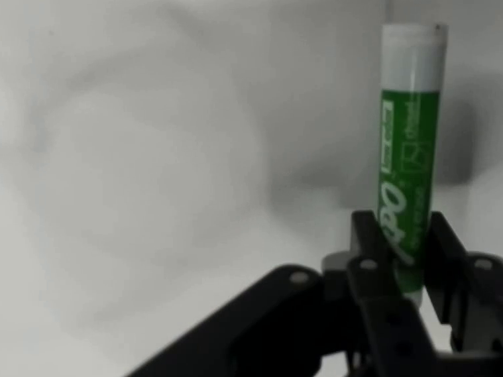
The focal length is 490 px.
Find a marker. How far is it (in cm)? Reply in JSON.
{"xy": [409, 137], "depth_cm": 14.4}
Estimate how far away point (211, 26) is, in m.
0.170
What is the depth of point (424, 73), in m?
0.137
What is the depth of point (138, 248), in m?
0.202
